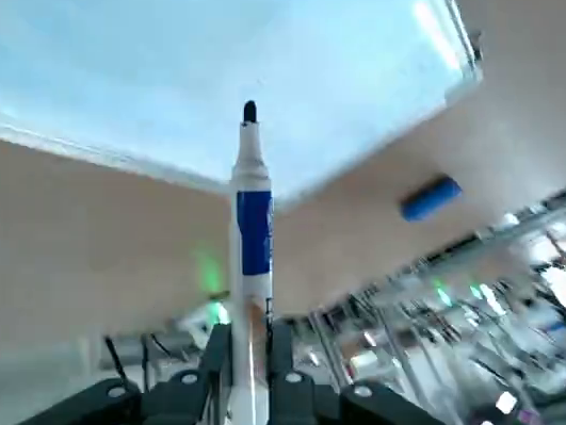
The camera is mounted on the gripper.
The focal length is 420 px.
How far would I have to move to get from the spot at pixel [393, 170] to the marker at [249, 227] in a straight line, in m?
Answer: 0.536 meters.
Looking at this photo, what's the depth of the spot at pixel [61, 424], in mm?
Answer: 89 millimeters.
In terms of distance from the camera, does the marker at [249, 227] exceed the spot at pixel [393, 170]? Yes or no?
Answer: No.
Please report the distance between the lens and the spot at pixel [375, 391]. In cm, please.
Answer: 10.2 centimeters.
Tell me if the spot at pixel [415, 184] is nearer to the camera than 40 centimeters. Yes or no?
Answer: No.
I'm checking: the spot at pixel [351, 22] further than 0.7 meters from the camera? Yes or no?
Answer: No.
